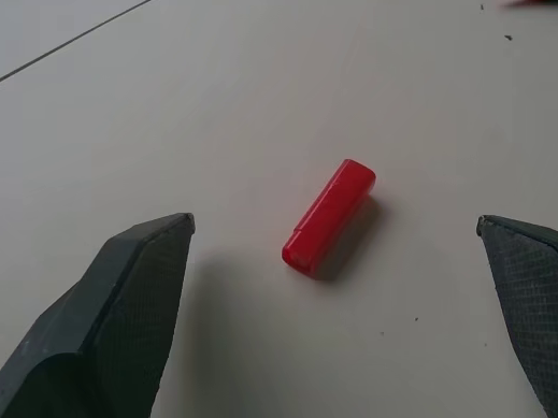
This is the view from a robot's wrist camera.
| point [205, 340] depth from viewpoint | 10.1 cm |
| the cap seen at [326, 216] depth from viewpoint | 10.7 cm |
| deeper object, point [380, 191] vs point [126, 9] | point [126, 9] |
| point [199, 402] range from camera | 9.3 cm |
